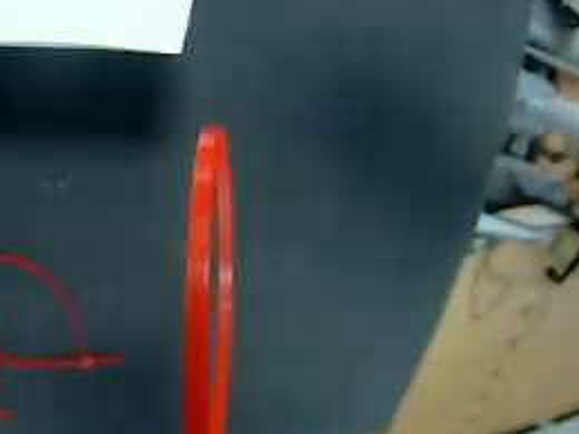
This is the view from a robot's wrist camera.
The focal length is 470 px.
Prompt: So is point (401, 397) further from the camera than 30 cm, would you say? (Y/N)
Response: Y

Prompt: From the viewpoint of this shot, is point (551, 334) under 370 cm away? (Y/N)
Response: Y

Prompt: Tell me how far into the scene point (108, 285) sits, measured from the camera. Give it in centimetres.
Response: About 36.1 cm

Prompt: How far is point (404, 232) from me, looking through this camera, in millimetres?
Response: About 485 mm

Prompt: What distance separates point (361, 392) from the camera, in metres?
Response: About 0.552 m

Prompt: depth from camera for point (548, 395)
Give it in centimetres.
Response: About 267.2 cm

